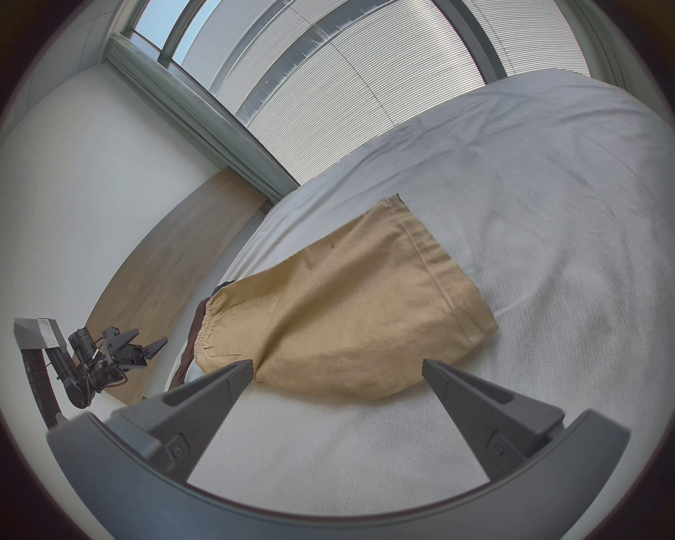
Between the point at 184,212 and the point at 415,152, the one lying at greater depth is the point at 184,212.
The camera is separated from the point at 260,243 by 73.0 cm.
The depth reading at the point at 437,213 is 20.0 cm.
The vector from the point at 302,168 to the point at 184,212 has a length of 79.0 cm.
